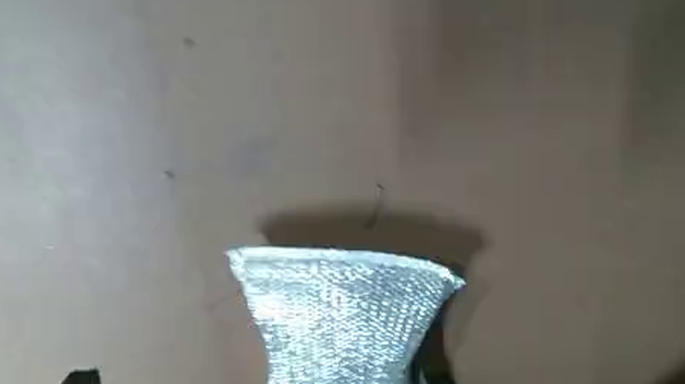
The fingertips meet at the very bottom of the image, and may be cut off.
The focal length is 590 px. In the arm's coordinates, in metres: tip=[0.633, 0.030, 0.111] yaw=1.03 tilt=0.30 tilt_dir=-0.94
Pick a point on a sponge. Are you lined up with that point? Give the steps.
Sponge: at (340, 355)
Where the gripper would land: (308, 206)
Error right in the picture ~ 0.016 m
Error up in the picture ~ -0.069 m
Picture right, in the arm's axes = (cos(yaw), sin(yaw)) = (cos(1.03), sin(1.03)) = (0.515, 0.857)
Picture up, in the arm's axes = (-sin(yaw), cos(yaw)) = (-0.857, 0.515)
Move = error right * picture right + error up * picture up = 0.016 * (0.515, 0.857) + (-0.069) * (-0.857, 0.515) = (0.067, -0.022) m
New position = tip + move = (0.633, 0.030) + (0.067, -0.022) = (0.700, 0.008) m
Distance to move = sqrt(0.067**2 + (-0.022)**2) = 0.071 m
Lined up (within 0.02 m)? 0.071 >= 0.02, so no
